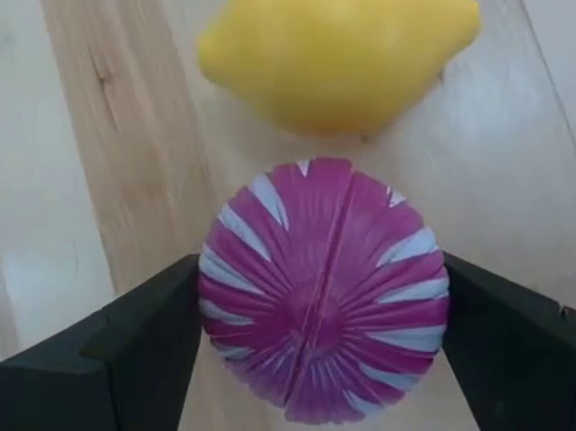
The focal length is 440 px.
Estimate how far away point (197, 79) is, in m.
0.13
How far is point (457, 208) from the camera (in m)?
0.12
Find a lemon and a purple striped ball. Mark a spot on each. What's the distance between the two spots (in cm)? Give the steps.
Lemon: pixel (338, 34), depth: about 8.0 cm
Purple striped ball: pixel (323, 285), depth: about 8.1 cm
Difference across the image: about 4.7 cm
Depth difference = 8.1 - 8.0 = 0.1 cm
Total distance = sqrt(difference across the image^2 + depth difference^2) = sqrt(4.7^2 + 0.1^2) = 4.7 cm
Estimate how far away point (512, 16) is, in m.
0.12
